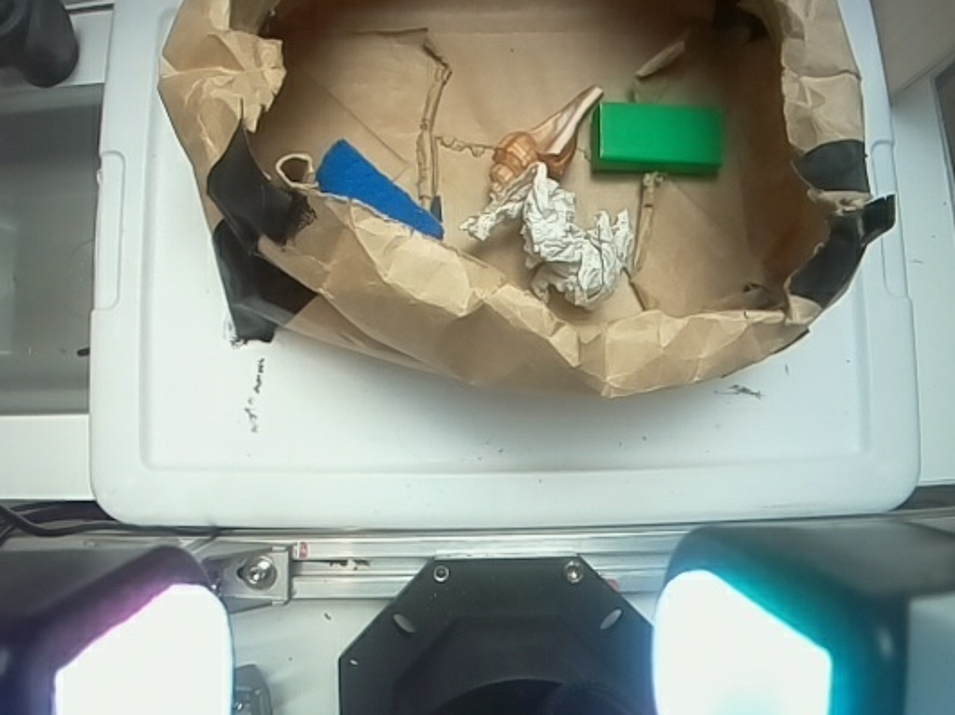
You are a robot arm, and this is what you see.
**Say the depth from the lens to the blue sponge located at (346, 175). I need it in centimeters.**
around 27.7 centimeters

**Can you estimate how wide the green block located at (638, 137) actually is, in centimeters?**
around 3.3 centimeters

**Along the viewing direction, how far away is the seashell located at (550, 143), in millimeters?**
around 284 millimeters

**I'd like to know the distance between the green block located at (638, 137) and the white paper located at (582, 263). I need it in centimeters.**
around 7.8 centimeters

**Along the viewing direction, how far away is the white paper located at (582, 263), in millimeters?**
around 260 millimeters

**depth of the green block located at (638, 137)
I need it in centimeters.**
around 28.4 centimeters

